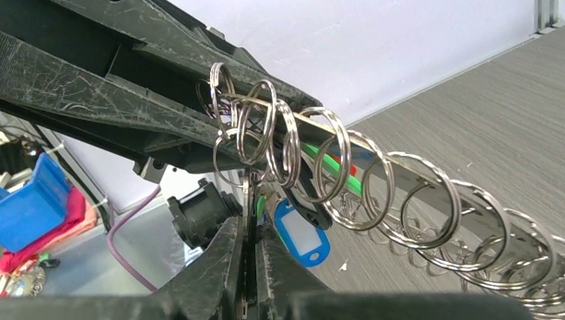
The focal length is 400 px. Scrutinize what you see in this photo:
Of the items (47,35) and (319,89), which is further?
(319,89)

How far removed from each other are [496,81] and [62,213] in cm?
91.2

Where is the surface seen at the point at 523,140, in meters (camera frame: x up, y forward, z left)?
(0.027, 0.603, -0.349)

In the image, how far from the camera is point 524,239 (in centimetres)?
7.8

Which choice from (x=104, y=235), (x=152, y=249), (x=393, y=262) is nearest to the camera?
(x=393, y=262)

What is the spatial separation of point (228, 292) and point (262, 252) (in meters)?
0.030

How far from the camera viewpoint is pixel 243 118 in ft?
0.373

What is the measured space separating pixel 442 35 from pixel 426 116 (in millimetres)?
222

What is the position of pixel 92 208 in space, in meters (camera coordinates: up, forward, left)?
(-0.110, 0.865, 0.427)

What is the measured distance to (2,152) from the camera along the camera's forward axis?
109.0 centimetres

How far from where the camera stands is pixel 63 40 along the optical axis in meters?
0.135

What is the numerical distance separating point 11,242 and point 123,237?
27.4 cm

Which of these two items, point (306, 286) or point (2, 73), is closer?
point (306, 286)

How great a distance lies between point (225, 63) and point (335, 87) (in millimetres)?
746

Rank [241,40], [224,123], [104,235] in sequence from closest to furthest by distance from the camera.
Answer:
[224,123]
[241,40]
[104,235]

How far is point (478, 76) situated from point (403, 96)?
0.139 meters

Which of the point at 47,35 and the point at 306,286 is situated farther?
the point at 47,35

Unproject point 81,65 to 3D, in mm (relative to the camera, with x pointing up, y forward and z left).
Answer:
(33, 136, 70)

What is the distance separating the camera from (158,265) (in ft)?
2.179

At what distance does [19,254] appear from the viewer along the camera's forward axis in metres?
0.827

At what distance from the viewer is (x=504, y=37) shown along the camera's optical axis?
2.914 ft

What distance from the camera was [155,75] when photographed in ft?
0.470

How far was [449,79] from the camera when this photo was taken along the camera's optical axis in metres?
0.824
